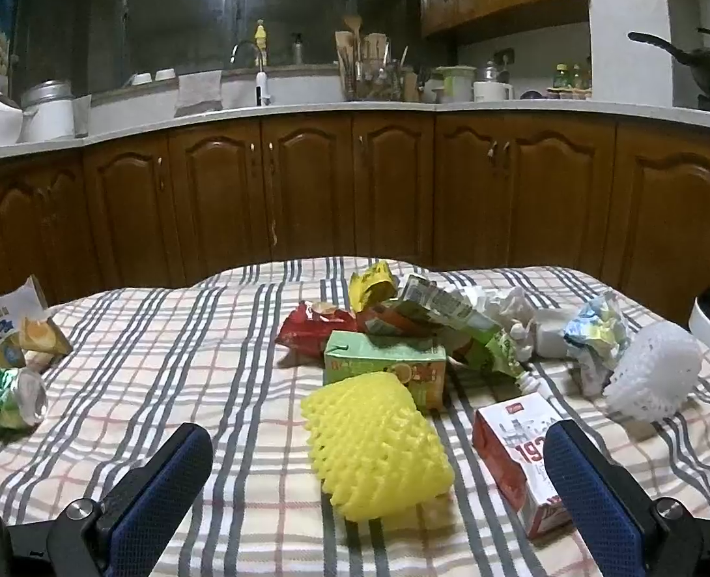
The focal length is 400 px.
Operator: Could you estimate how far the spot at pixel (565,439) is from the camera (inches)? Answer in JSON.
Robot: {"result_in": 3.5}
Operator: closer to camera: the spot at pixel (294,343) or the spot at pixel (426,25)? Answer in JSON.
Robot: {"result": "spot at pixel (294,343)"}
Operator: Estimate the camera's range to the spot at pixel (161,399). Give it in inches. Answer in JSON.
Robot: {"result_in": 11.8}
